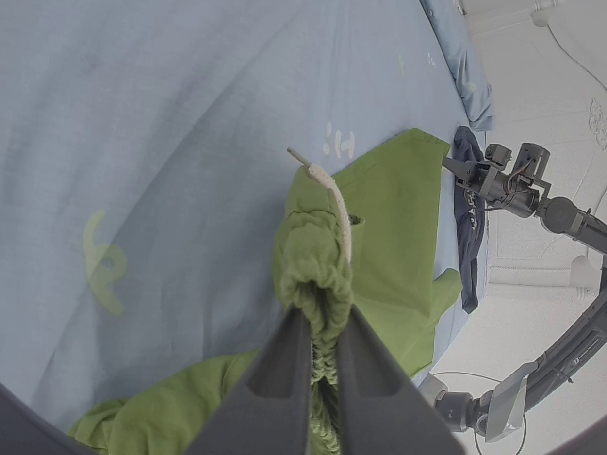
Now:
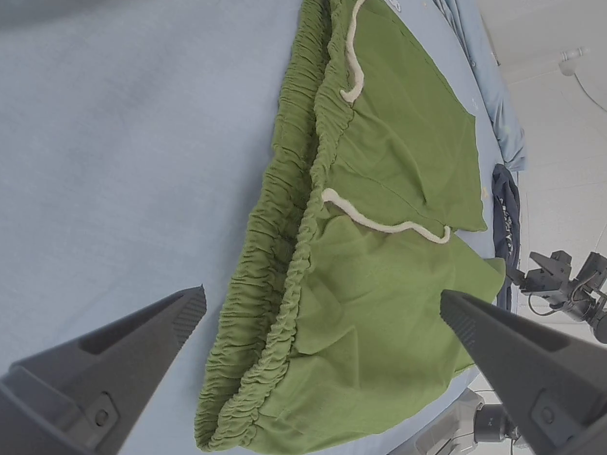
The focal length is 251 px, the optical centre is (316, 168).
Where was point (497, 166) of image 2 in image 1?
[459, 129]
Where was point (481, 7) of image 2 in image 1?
out of view
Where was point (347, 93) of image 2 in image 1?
moved
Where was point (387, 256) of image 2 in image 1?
moved
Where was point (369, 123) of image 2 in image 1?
moved
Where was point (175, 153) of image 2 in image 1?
out of view
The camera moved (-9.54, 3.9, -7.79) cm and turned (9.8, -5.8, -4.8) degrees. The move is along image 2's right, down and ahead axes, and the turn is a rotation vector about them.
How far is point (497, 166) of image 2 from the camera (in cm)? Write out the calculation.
Match in image 1: (459, 129)
Lens distortion: too large to triangulate
Depth by eye ≈ 64.9 cm
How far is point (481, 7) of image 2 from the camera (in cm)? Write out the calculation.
Match in image 1: out of view, so can't triangulate
Depth by eye ≈ 136.6 cm
